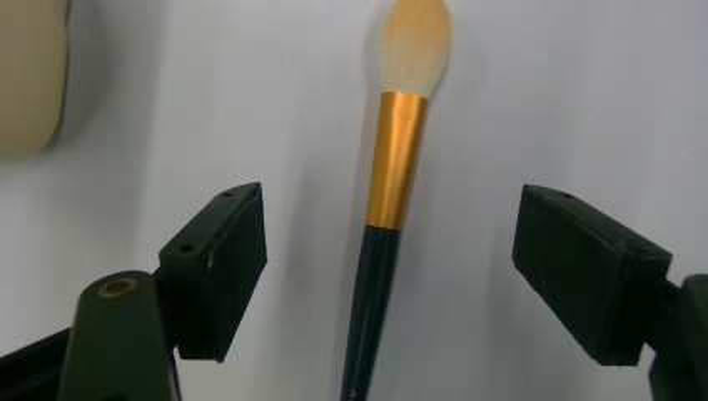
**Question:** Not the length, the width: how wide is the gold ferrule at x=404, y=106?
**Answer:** 15 mm

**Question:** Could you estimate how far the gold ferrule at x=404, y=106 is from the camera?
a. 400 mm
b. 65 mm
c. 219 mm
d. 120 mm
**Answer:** d

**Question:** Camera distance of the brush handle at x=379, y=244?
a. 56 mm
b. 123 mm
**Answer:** b

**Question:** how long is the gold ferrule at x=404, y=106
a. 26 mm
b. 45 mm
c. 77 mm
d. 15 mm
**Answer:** b

